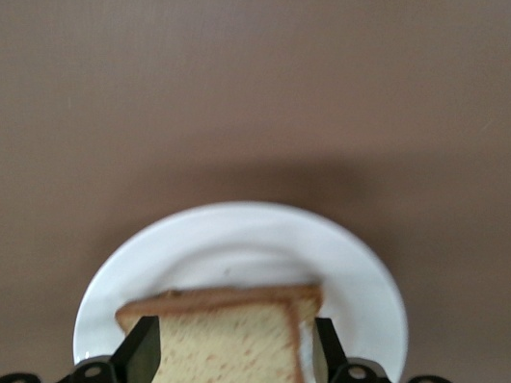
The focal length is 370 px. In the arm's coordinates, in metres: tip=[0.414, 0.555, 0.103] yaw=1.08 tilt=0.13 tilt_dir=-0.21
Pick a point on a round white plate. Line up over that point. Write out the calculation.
Round white plate: at (242, 242)
Spot straight below the gripper: (241, 253)
Gap right in the picture ~ 0.002 m
Gap up in the picture ~ 0.010 m
Picture right, in the arm's axes = (cos(yaw), sin(yaw)) = (cos(1.08), sin(1.08)) = (0.471, 0.882)
Picture up, in the arm's axes = (-sin(yaw), cos(yaw)) = (-0.882, 0.471)
Move = gap right * picture right + gap up * picture up = 0.002 * (0.471, 0.882) + 0.010 * (-0.882, 0.471) = (-0.008, 0.006) m
Goal = tip + move = (0.414, 0.555) + (-0.008, 0.006) = (0.406, 0.561) m
Distance to move = sqrt((-0.008)**2 + 0.006**2) = 0.010 m
Already lined up (within 0.02 m)? 0.010 < 0.02, so yes
